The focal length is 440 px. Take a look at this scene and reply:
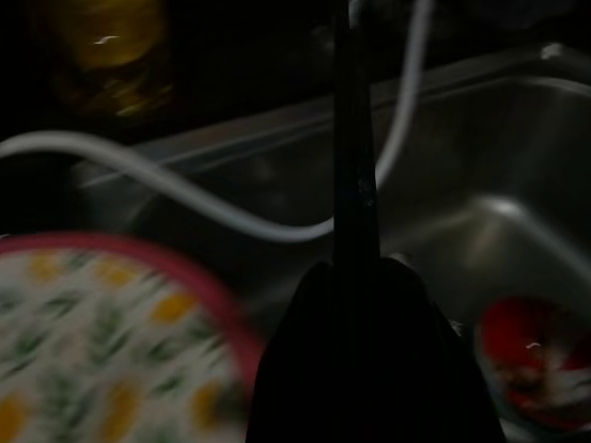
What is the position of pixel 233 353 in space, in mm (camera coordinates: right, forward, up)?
(-24, 172, -52)

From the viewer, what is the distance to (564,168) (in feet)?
1.537

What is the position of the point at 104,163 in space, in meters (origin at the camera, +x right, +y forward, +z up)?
(-0.124, 0.287, 0.038)

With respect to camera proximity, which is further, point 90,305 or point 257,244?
point 257,244

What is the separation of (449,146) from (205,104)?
26.7 cm

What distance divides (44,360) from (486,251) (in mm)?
474

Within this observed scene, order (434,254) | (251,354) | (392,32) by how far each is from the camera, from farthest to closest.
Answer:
(434,254)
(392,32)
(251,354)

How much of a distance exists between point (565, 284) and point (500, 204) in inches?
4.71

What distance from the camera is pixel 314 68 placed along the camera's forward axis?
0.361 meters

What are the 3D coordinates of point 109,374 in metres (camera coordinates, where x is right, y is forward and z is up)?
(-0.069, 0.166, -0.057)

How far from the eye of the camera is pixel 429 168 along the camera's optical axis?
0.463 meters

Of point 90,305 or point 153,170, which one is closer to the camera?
point 90,305

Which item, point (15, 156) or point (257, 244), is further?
point (257, 244)

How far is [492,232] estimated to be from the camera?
534 mm

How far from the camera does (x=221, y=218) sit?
0.320 meters

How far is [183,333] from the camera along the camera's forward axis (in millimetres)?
177

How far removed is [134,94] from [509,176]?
0.429 meters

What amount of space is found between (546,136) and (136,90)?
41.9 centimetres

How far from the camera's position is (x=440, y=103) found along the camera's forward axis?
40.4cm

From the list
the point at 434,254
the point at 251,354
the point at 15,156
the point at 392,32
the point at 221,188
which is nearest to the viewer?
the point at 251,354

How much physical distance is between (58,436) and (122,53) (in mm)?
230

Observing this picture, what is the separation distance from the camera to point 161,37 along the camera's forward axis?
298 mm

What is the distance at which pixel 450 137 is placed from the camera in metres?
0.446
